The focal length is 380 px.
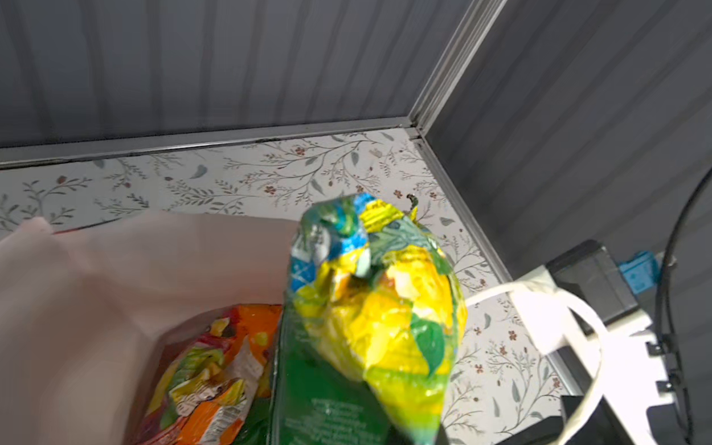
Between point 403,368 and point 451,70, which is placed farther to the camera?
point 451,70

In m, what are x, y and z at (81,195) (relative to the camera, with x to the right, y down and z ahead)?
(-0.306, -0.028, 0.491)

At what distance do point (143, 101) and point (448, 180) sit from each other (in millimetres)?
511

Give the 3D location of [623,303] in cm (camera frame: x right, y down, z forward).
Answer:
(11.0, 3.1, 14.2)

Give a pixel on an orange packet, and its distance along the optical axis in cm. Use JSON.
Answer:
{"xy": [205, 376], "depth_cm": 30.1}

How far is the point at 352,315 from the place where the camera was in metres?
0.07

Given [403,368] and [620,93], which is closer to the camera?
[403,368]

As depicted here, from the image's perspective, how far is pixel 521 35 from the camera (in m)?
0.59

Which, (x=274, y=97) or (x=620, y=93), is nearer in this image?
(x=620, y=93)

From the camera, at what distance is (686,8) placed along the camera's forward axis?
40.7 centimetres

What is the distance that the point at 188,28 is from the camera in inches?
19.04

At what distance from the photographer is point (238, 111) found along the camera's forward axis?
619mm

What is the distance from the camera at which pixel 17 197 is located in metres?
0.47

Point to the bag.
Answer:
[62,335]

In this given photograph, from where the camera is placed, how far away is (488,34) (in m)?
0.65

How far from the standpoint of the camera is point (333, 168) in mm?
644

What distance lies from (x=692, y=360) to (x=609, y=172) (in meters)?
0.28

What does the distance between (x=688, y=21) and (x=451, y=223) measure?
1.368 feet

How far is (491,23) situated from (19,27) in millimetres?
606
